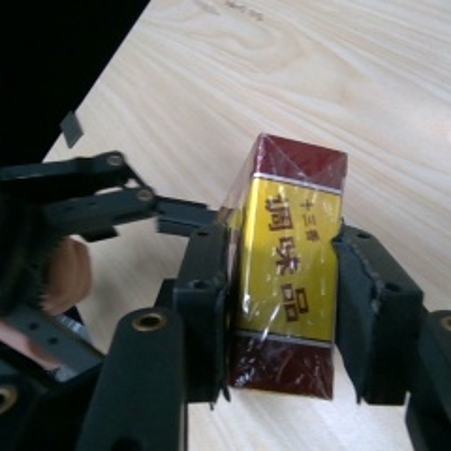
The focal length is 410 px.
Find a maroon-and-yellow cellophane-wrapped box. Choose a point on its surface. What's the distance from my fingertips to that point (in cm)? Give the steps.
Where the fingertips would meet: at (270, 256), depth ≈ 11.2 cm
Maroon-and-yellow cellophane-wrapped box: at (280, 213), depth ≈ 9.7 cm
Forward = object depth − fingertip depth = 9.7 − 11.2 = -1.5 cm
Right of the fingertips ≈ 0.1 cm
Down from the fingertips ≈ -1.1 cm
Total distance = √(forward² + right² + down²) = √((-1.5)² + 0.1² + (-1.1)²) = 1.9 cm
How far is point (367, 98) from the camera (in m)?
0.23
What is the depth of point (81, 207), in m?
0.18
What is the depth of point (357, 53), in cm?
24.0
